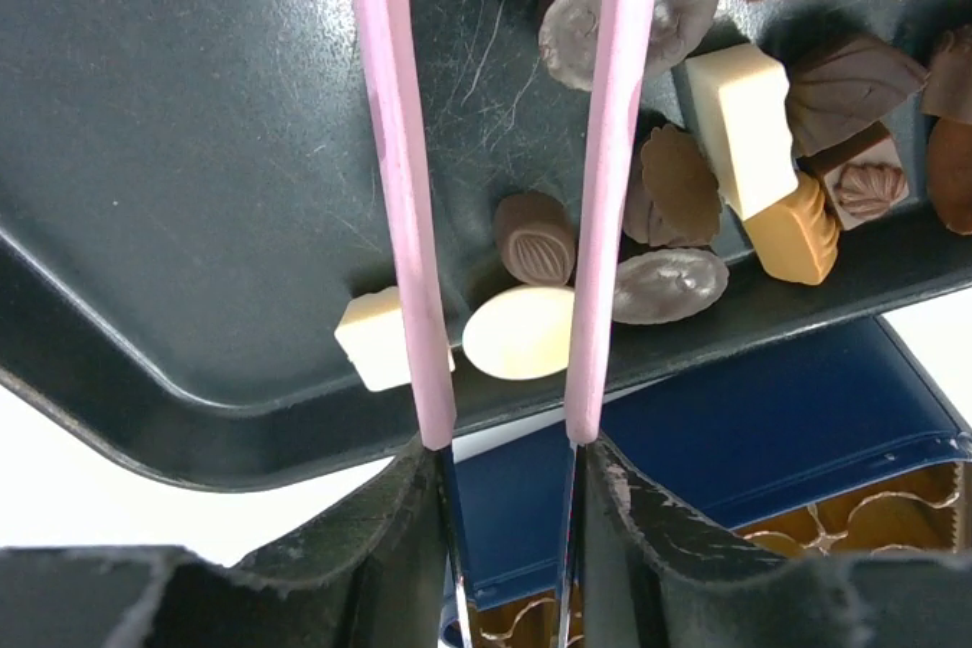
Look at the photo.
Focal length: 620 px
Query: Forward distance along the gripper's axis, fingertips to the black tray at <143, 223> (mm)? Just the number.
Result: 48
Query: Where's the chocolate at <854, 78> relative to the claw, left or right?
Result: right
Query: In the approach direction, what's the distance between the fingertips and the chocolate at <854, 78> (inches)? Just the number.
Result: 1.8
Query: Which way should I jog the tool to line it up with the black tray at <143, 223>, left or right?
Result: left
